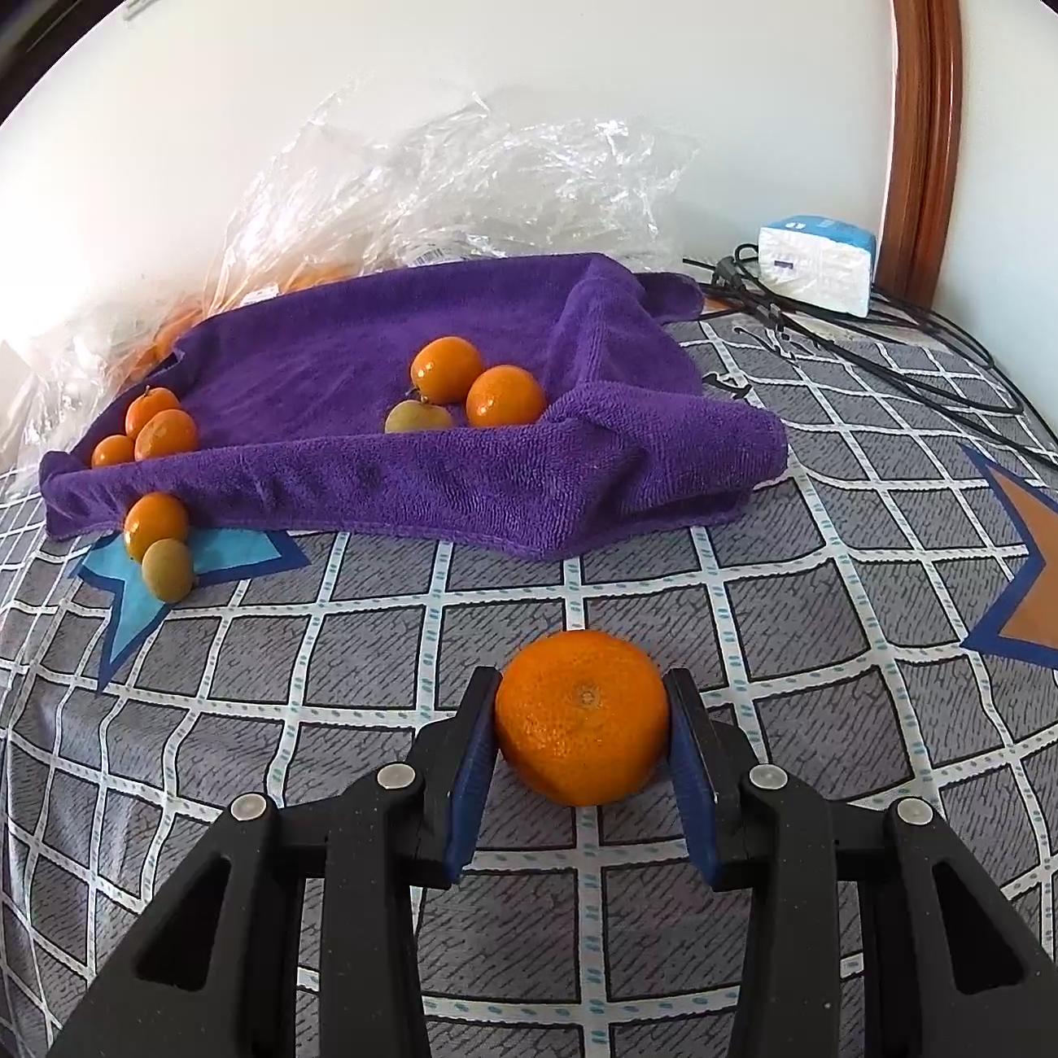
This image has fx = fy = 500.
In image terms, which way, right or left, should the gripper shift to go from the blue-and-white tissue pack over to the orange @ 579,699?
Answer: left
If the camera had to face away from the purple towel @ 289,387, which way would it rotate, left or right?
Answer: right
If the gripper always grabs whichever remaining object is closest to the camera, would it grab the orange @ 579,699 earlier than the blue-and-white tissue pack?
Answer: yes
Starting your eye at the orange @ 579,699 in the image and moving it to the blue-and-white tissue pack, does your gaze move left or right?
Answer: right
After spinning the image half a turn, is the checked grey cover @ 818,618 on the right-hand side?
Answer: no
